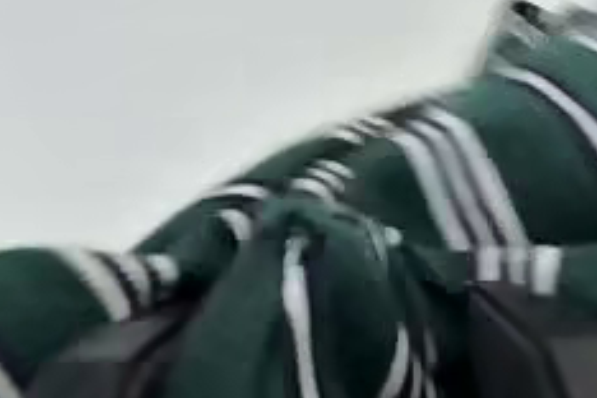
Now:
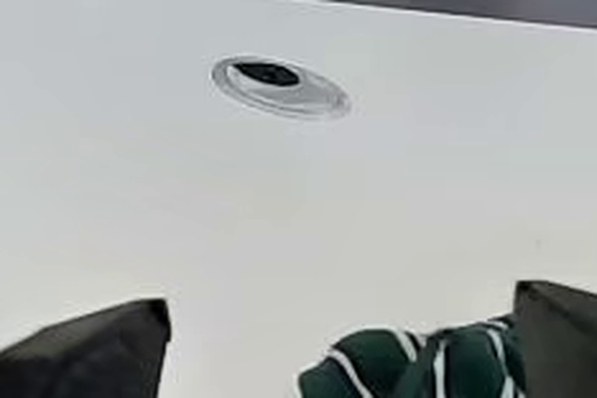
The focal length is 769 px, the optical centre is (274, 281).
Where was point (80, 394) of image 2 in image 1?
on the gripper
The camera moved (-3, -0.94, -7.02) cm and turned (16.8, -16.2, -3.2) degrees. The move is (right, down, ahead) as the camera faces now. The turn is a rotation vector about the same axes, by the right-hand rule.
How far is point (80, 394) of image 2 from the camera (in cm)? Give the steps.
Same point in image 1: it moves with the camera, so can't triangulate
Depth by eye ≈ 7.2 cm
